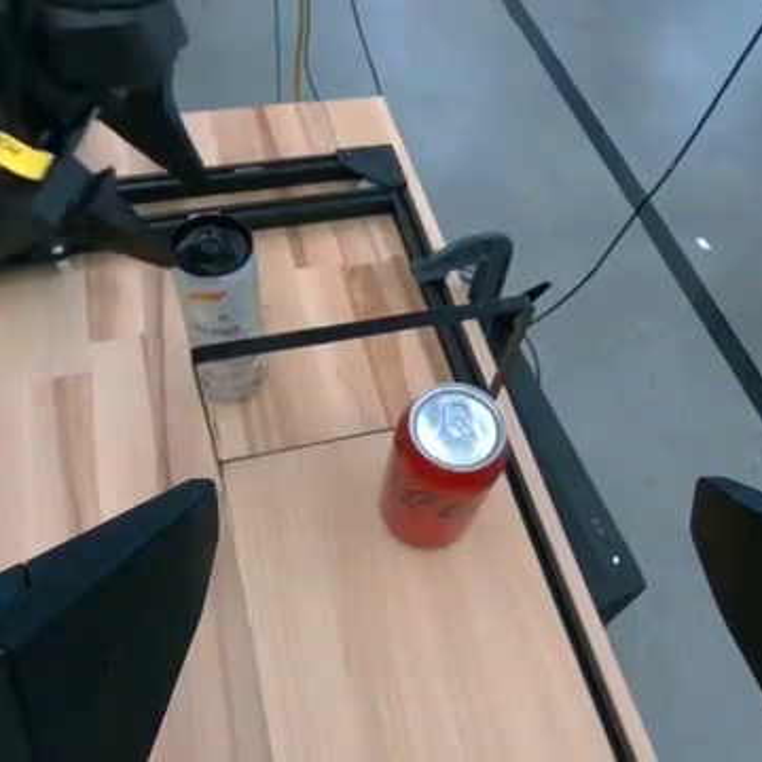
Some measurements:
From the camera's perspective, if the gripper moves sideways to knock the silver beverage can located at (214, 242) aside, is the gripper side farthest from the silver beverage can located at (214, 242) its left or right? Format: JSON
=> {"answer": "right"}
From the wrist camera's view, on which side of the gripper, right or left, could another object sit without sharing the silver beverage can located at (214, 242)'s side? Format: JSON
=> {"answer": "right"}
